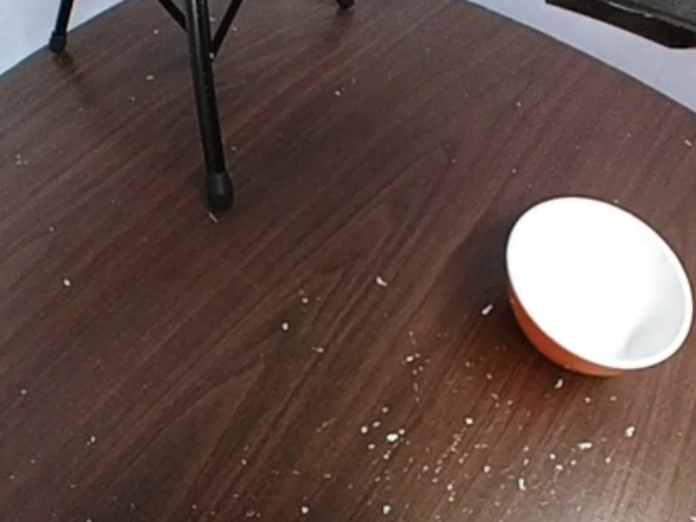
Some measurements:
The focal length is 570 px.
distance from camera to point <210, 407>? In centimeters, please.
Somewhere near 30.0 centimeters.
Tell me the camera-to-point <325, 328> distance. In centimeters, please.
Approximately 33.4 centimeters.
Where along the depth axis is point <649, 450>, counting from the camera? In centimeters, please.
That's 29.2 centimeters.
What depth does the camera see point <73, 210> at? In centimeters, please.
I'd estimate 38.4 centimeters.
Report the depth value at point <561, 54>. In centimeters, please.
It's about 54.3 centimeters away.
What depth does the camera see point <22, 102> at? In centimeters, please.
Roughly 46.4 centimeters.
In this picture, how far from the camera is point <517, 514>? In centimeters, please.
Around 26.9 centimeters.
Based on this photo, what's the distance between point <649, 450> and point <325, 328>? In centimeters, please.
Straight line: 21.0 centimeters.
